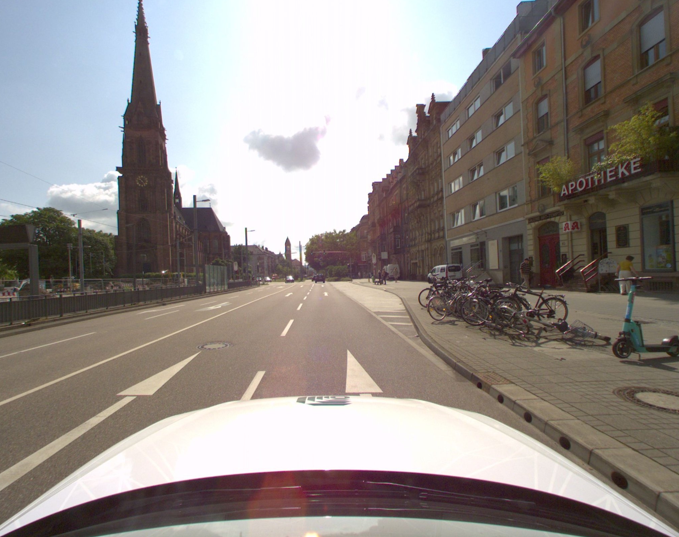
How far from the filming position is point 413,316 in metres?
10.1

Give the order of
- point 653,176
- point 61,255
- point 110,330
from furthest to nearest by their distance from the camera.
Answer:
point 61,255 > point 653,176 > point 110,330

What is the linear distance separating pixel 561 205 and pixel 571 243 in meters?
2.19

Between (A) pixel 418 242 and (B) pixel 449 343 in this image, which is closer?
(B) pixel 449 343

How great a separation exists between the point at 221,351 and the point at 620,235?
705 inches

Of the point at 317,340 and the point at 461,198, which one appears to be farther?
the point at 461,198

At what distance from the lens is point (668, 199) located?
13656 millimetres

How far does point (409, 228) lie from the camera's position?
49146 mm

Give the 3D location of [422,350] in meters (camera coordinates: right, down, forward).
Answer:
(1.62, 1.62, 6.57)

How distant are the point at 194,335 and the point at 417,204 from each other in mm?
36905

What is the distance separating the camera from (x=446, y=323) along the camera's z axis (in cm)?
880

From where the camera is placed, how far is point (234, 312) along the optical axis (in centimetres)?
1332

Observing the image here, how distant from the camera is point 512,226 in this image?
23.9 m

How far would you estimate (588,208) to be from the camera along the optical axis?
17.3m

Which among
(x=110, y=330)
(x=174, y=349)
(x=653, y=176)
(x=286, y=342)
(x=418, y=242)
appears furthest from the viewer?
(x=418, y=242)

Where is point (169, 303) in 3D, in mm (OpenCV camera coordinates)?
(-11359, 2263, 20812)

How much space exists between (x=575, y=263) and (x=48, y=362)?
22.1 metres

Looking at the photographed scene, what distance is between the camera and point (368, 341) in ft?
24.0

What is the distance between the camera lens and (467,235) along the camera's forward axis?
30809 mm

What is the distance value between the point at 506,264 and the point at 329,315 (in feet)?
60.3

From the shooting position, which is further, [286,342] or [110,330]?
[110,330]

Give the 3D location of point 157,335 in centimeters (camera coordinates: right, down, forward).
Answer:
(-476, 174, 815)

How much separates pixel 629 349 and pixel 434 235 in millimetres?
34802
